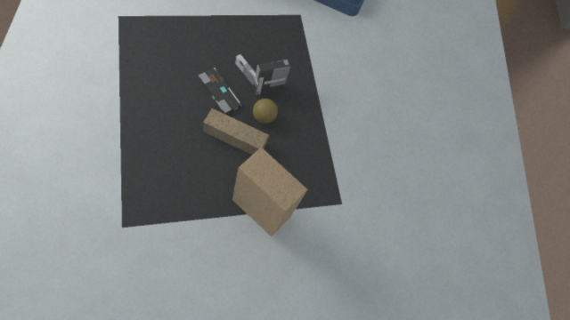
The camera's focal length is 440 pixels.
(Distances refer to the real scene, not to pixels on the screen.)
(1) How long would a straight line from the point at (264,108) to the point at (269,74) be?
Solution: 5.6 centimeters
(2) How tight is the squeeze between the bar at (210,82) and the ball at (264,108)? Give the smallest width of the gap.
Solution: 2.3 centimeters
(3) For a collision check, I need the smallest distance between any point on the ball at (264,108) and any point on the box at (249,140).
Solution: 2.3 centimeters
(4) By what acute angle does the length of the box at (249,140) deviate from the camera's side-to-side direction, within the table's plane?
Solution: 24 degrees
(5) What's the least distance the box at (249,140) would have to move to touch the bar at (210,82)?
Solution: 1.5 centimeters
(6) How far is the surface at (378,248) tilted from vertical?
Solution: 90 degrees
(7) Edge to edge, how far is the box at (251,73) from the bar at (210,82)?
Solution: 3.9 centimeters
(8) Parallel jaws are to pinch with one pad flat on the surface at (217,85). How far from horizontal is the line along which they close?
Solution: 90 degrees
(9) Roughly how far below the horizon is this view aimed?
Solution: 64 degrees
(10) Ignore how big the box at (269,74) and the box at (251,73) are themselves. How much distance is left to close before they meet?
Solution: 0.5 centimeters
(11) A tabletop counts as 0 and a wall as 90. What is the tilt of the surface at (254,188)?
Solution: 89 degrees
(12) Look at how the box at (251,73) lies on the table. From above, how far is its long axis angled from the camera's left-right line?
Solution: 52 degrees
